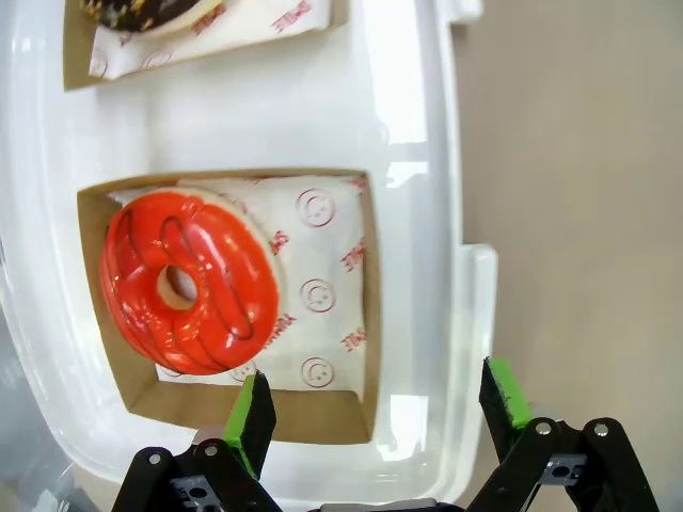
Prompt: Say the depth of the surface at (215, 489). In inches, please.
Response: 3.3 inches

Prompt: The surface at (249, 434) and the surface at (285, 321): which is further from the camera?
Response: the surface at (285, 321)

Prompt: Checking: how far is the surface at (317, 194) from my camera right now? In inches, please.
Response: 7.0 inches

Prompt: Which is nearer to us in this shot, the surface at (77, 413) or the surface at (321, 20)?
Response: the surface at (321, 20)

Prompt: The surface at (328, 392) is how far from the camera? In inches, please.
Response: 8.1 inches

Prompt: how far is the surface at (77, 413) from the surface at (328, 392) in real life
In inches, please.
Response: 6.7 inches

